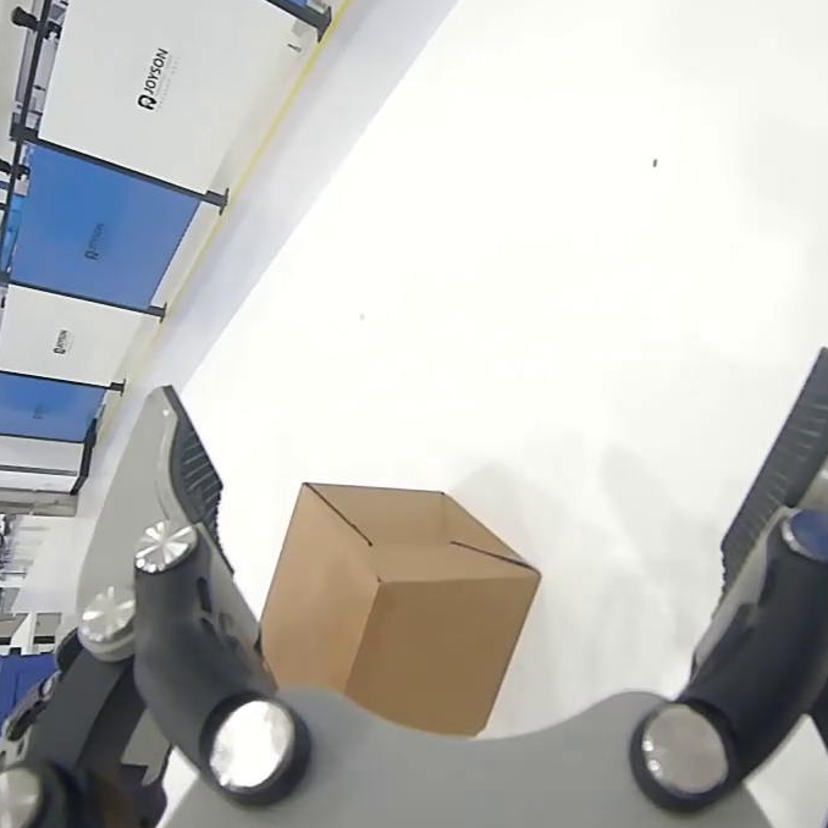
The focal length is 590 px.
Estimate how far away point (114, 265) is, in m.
4.321
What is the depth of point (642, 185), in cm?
26.2
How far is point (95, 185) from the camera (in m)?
3.723
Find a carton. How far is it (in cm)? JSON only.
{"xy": [397, 602], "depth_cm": 21.7}
